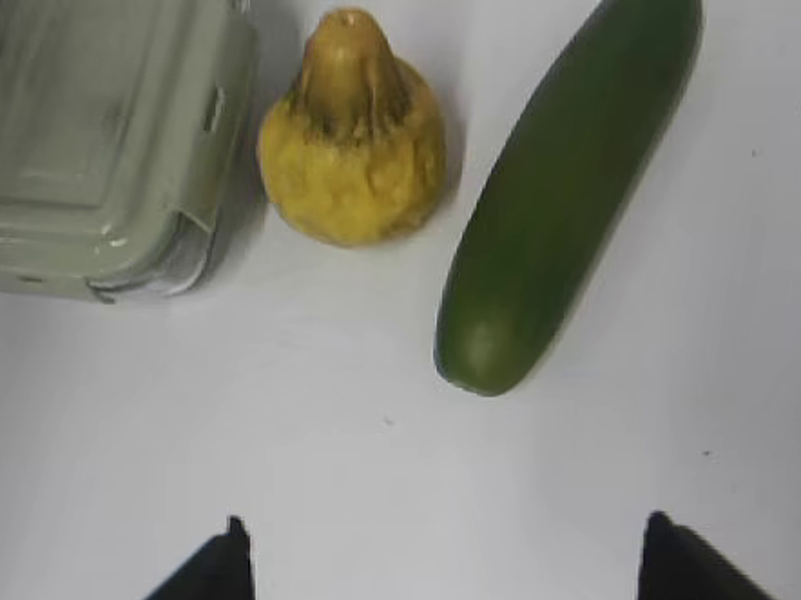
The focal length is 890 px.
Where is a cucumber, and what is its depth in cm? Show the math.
Position in the image: (586, 135)
Edge pixels: (501, 152), (616, 213)
Apparent size = sqrt((616 - 501)^2 + (213 - 152)^2) = 130 px
Actual size ≈ 4.6 cm
Distance from the camera = focal length * actual size / apparent size = 890 * 4.6 / 130 = 31.5 cm
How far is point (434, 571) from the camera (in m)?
0.318
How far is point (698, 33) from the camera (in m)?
0.336
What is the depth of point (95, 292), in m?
0.320
